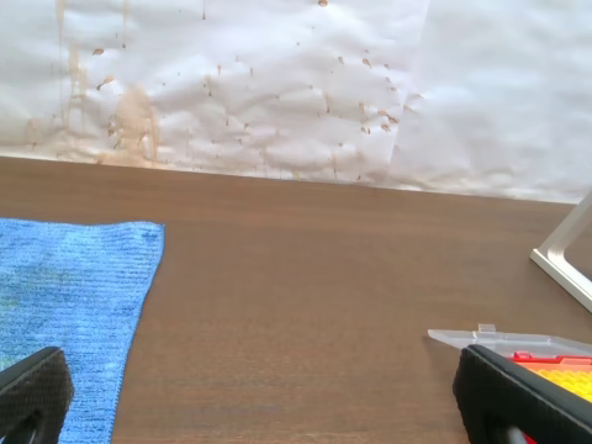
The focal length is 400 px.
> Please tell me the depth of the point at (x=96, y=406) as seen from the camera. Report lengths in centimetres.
I'd say 24.6 centimetres.
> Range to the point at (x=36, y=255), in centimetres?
About 36.3 centimetres.
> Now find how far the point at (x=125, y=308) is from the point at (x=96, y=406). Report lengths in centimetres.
I get 9.5 centimetres.
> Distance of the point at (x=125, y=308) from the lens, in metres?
Estimated at 0.328 metres.
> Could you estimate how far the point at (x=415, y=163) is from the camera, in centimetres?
That's 65.7 centimetres.
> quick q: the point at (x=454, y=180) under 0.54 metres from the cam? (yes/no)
No
